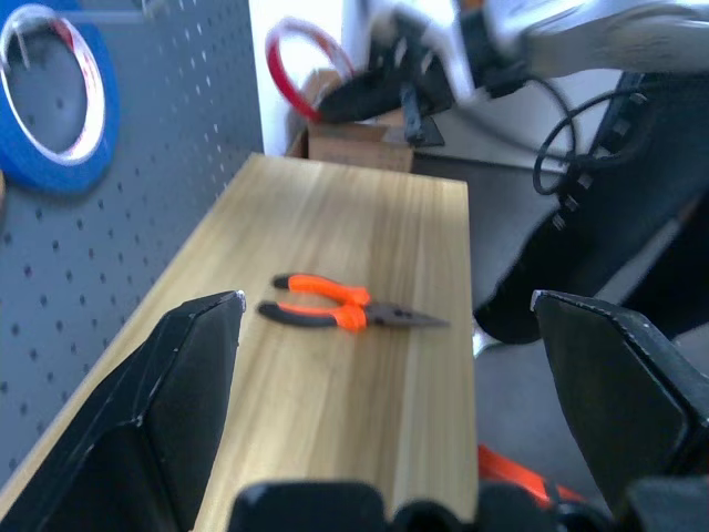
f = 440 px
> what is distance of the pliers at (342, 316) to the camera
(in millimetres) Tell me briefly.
Along the camera's viewing axis, the pliers at (342, 316) is 371 mm out.
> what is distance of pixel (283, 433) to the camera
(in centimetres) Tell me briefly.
The range from the camera to pixel (283, 433) is 30.0 cm.
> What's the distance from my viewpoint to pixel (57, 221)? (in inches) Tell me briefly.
The camera sees pixel (57, 221) at a depth of 10.5 in.
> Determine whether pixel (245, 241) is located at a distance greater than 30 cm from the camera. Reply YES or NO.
YES.
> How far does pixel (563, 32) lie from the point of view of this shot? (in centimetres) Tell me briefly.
The depth of pixel (563, 32) is 27.3 cm.
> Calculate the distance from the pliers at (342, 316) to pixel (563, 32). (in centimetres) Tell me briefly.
Between the pliers at (342, 316) and pixel (563, 32), the distance is 25.7 cm.
